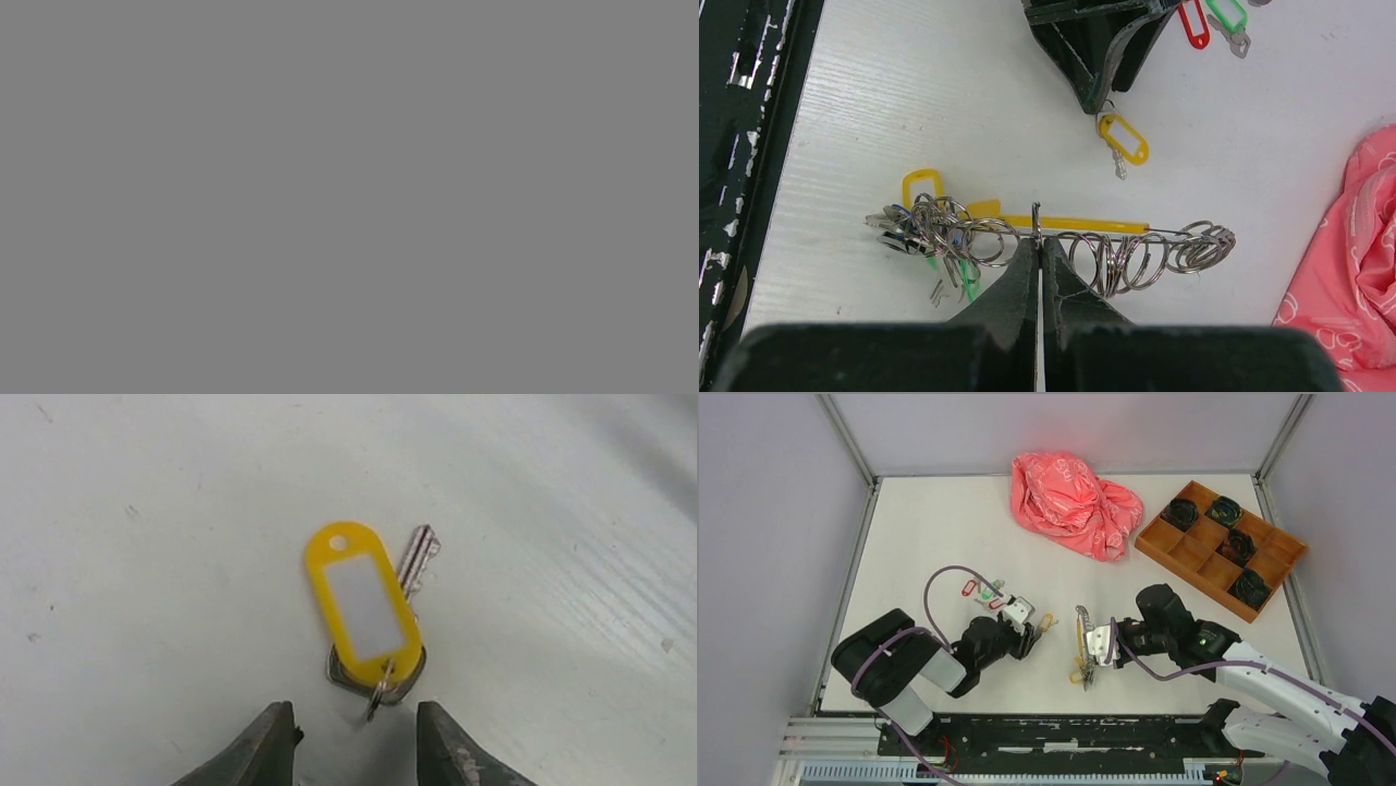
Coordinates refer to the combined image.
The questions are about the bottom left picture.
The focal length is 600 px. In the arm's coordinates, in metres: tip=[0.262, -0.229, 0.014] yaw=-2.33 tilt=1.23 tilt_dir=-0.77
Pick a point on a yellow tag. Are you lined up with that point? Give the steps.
Yellow tag: at (362, 616)
Where the gripper would land if it went straight down: (353, 718)
Offset right in the picture ≈ 0.002 m
Offset up in the picture ≈ 0.027 m
Picture right, in the arm's axes = (cos(yaw), sin(yaw)) = (cos(-2.33), sin(-2.33)) = (-0.688, -0.725)
Picture up, in the arm's axes = (-sin(yaw), cos(yaw)) = (0.725, -0.688)
Move = offset right · picture right + offset up · picture up = 0.002 · (-0.688, -0.725) + 0.027 · (0.725, -0.688) = (0.018, -0.020) m
New position = tip + move = (0.262, -0.229) + (0.018, -0.020) = (0.280, -0.249) m
Length of the move = √(0.018² + (-0.020)²) = 0.027 m
Lined up (within 0.02 m)? 0.027 ≥ 0.02, so no
